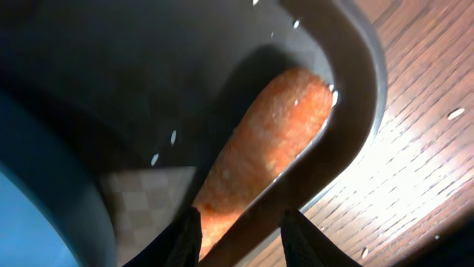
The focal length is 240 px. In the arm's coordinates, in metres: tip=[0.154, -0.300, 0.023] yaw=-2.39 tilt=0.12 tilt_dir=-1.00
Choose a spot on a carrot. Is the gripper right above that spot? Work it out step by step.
Carrot: at (259, 156)
Going straight down, the gripper lands at: (236, 208)
Error right in the image ≈ 0.009 m
Error up in the image ≈ 0.026 m
Image right, in the arm's axes = (cos(yaw), sin(yaw)) = (cos(-2.39), sin(-2.39)) = (-0.731, -0.683)
Image up, in the arm's axes = (-sin(yaw), cos(yaw)) = (0.683, -0.731)
Move = error right × image right + error up × image up = 0.009 × (-0.731, -0.683) + 0.026 × (0.683, -0.731) = (0.011, -0.025) m
Target = tip + move = (0.154, -0.300) + (0.011, -0.025) = (0.165, -0.325) m
Length of the move = √(0.011² + (-0.025)²) = 0.027 m
Lined up (within 0.02 m)? 0.027 ≥ 0.02, so no
